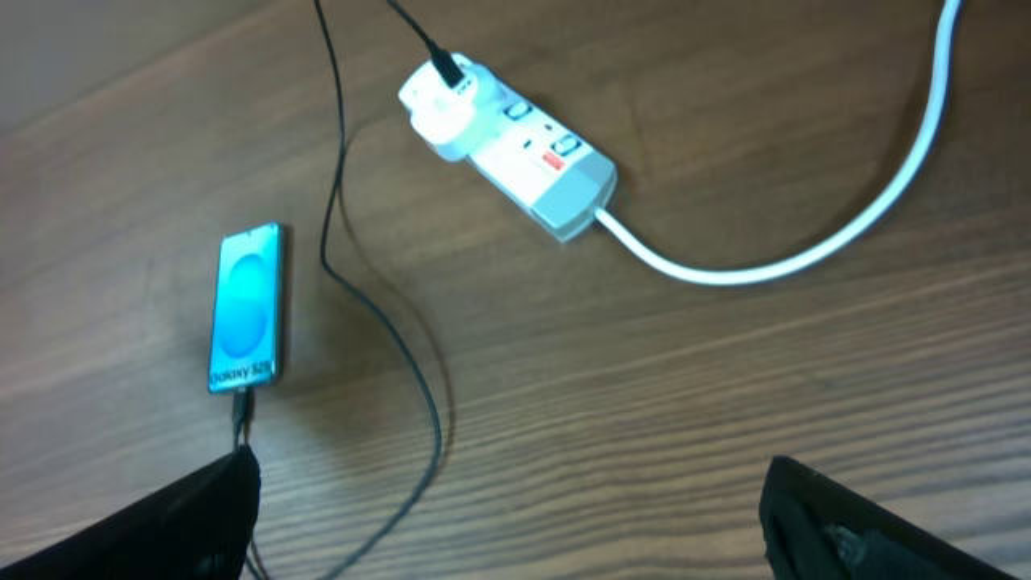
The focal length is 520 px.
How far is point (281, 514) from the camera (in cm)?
38.2
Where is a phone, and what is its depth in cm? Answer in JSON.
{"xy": [245, 368], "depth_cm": 42.5}
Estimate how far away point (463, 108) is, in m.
0.38
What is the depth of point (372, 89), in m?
0.50
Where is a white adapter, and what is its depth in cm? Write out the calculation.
Position in the image: (480, 126)
Edges: (483, 174), (534, 105)
Size in pixels = √((534 - 483)² + (174 - 105)²) = 86 px
True size ≈ 6.9 cm
Depth = focal length × true size / size in pixels = 520 × 6.9 / 86 = 41.7 cm
